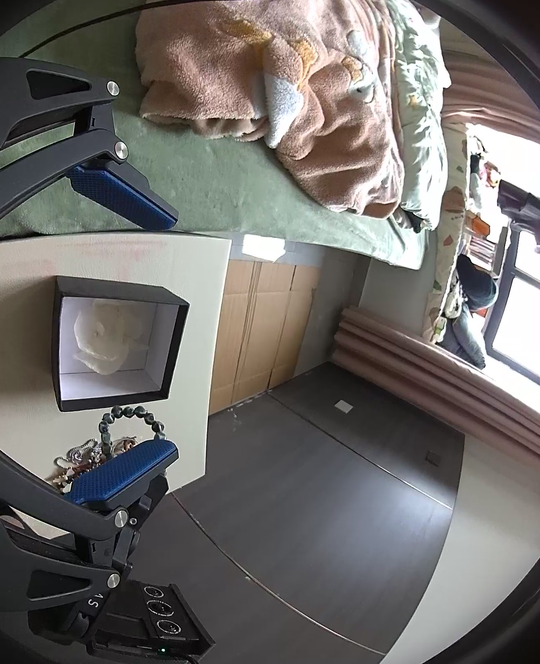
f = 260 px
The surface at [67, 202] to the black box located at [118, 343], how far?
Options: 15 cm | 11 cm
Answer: 15 cm
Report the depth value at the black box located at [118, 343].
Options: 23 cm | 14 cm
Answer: 23 cm
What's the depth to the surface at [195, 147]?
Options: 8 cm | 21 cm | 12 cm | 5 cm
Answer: 21 cm
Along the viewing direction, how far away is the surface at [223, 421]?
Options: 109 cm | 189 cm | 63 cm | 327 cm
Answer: 109 cm
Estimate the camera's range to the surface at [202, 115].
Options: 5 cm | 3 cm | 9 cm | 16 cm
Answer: 16 cm
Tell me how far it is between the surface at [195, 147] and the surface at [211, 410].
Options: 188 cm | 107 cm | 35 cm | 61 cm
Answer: 107 cm
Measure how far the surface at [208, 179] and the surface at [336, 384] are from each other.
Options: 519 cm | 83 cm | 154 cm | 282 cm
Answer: 154 cm
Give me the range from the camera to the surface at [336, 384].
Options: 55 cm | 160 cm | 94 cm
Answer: 160 cm
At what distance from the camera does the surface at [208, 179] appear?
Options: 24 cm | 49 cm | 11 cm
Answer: 24 cm
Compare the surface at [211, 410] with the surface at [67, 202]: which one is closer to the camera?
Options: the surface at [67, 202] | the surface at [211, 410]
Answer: the surface at [67, 202]
